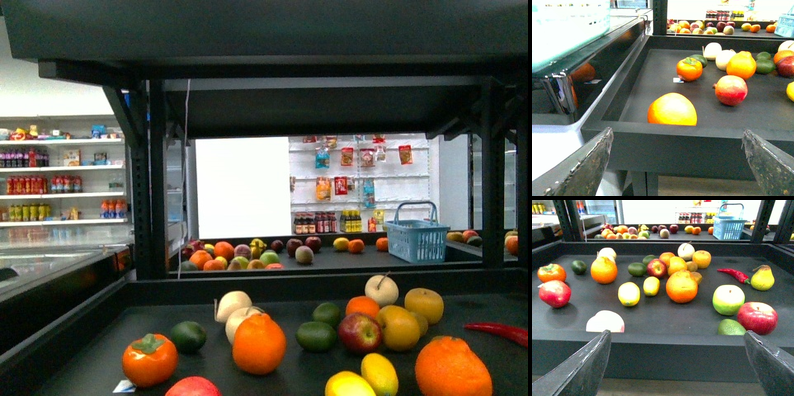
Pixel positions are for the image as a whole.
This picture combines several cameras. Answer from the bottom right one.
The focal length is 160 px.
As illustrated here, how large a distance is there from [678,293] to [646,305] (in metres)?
0.105

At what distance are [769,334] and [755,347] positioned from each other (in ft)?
1.156

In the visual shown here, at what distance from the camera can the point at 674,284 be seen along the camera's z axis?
48.7 cm

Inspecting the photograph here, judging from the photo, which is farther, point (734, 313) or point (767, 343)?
point (734, 313)

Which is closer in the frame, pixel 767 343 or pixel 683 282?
pixel 767 343

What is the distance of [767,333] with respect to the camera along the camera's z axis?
1.129 feet

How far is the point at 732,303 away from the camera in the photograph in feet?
1.360

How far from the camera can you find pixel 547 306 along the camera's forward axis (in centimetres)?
48.6

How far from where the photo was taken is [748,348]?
9.6cm

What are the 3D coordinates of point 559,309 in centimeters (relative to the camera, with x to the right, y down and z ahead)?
(-30.3, 3.0, 47.4)

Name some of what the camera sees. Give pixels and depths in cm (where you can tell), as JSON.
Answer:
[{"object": "lemon", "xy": [629, 293], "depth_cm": 47.6}, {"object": "large orange", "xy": [682, 286], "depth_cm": 47.9}, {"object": "pale peach", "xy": [606, 321]}, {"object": "shelf", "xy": [695, 356]}]

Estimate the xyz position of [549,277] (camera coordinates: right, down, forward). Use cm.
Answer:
(-40.6, -8.1, 57.8)

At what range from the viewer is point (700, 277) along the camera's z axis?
606 millimetres

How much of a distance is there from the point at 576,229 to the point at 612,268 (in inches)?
25.26

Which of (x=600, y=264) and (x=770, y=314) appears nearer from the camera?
(x=770, y=314)

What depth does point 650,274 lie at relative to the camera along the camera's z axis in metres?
0.658

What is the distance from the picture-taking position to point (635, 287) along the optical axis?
497mm

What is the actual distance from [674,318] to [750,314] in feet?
0.604
